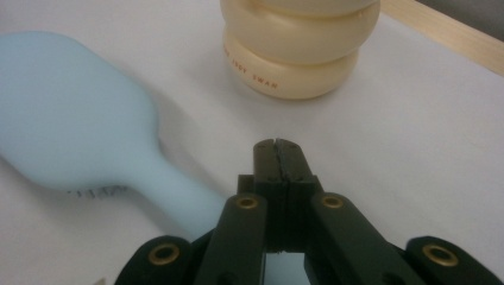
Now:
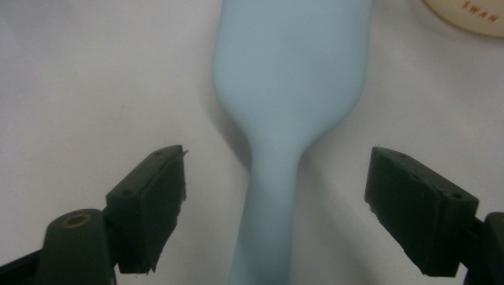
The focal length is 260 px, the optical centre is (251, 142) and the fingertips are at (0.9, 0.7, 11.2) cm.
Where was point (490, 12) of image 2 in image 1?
[270, 81]
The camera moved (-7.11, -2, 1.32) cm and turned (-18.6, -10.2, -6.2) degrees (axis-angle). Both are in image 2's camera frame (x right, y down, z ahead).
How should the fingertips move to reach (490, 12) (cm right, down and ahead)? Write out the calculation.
Same point in image 1: (270, 81)
Lens distortion: small
Corrected for the turn = (270, 81) rotated by (18.6, 10.2, 6.2) degrees = (337, -18)
Parallax in x = 337 - 490 = -153 px
Pixels from centre = 337 - 251 = 86 px
Depth = (focal length * move right - pixels from centre * move ahead) / parallax = (260 * (-7.11) - 86 * 1.32) / (-153) = (-1848.6 - 113.52) / (-153) = -1962.12 / (-153) = 12.8 cm
Right of the camera = (x - centre x) * depth / focal length = (490 - 251) * 12.8 / 260 = 11.8 cm
Down from the camera = (y - centre y) * depth / focal length = (12 - 142) * 12.8 / 260 = -6.4 cm
Offset = (right, down, depth) - fingertips = (11.8, -6.4, 12.8) - (0.9, 0.7, 11.2) = (10.9, -7.1, 1.6) cm
Between the fingers? no
